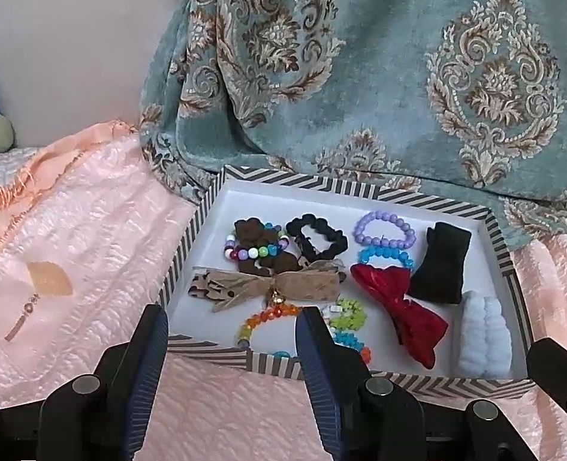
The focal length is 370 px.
Question: For this photo, is the spot at (109, 283) or the spot at (431, 49) closer to the camera?
Answer: spot at (109, 283)

Question: Depth reading at the spot at (466, 335), in cm? Number only.
Answer: 28.0

Question: Measure the straight-line distance from the spot at (225, 50) to the spot at (109, 283). In cm, please. Number only.
Answer: 29.2

Question: Need depth of the spot at (282, 385) from the camera. In cm, please. Number only.
Answer: 26.7

Question: need distance the spot at (466, 335) to the spot at (211, 90)
In cm, please. Number only.
Answer: 38.8

Question: How far away does the spot at (225, 50) sit from the point where this was shot, in cm? Number only.
Answer: 39.5

Question: From the camera, how far is the spot at (275, 175), in cm? Number only.
Answer: 42.2

